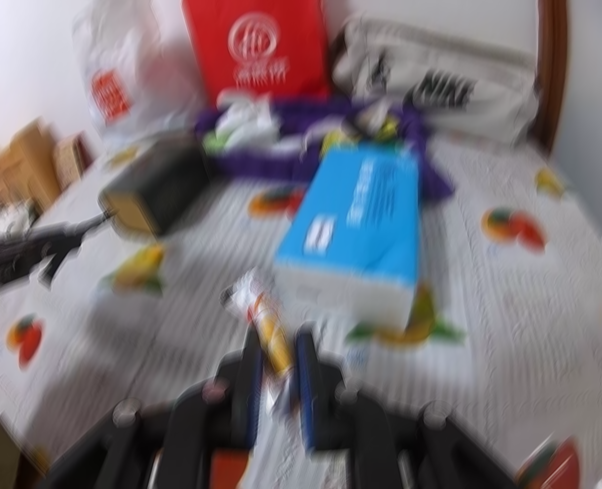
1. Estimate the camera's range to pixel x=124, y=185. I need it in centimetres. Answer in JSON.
{"estimate_cm": 26.1}
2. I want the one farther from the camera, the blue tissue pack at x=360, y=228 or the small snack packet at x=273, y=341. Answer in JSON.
{"estimate": "blue tissue pack"}
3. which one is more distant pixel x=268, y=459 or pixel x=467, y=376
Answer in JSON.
{"estimate": "pixel x=467, y=376"}
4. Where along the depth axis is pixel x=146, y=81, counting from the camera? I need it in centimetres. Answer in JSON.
{"estimate_cm": 39.9}
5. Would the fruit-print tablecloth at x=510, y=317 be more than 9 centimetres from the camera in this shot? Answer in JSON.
{"estimate": true}
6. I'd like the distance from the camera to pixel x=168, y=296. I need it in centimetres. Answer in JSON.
{"estimate_cm": 23.0}
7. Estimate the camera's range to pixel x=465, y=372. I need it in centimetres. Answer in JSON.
{"estimate_cm": 15.8}
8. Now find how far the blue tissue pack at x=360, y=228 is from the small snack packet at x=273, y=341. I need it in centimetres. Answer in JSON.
{"estimate_cm": 10.1}
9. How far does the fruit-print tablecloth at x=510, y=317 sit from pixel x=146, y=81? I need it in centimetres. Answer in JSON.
{"estimate_cm": 59.7}
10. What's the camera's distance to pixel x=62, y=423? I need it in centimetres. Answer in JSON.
{"estimate_cm": 13.9}
